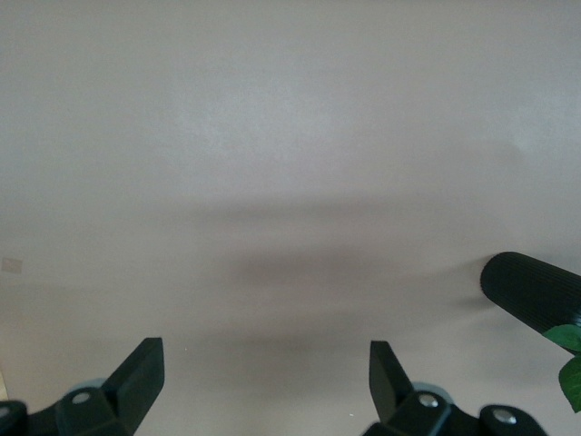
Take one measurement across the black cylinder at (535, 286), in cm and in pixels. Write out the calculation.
Physical size ≈ 9.4 cm
Edges: (522, 322), (544, 262)
Size in the image = √((544 - 522)² + (322 - 262)²) = 64 px
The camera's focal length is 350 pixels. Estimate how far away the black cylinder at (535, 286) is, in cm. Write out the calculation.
Depth = focal length · physical size / size in the image = 350 · 9.4 / 64 = 51.4 cm
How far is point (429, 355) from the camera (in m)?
0.620
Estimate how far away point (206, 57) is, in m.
0.516
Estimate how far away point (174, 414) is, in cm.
60.9
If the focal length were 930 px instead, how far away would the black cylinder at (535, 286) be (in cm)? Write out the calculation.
Depth = focal length · physical size / size in the image = 930 · 9.4 / 64 = 136.6 cm
